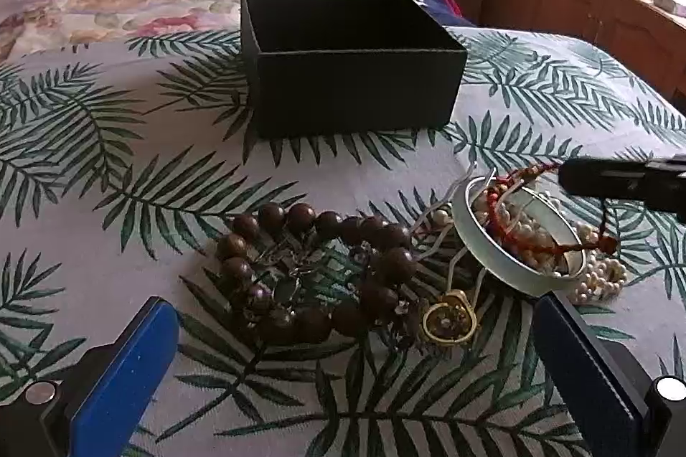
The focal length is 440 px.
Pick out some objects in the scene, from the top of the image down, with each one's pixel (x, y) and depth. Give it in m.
brown bead bracelet: [265, 255]; 0.188 m
white pearl necklace: [605, 278]; 0.204 m
gold pendant: [452, 321]; 0.157 m

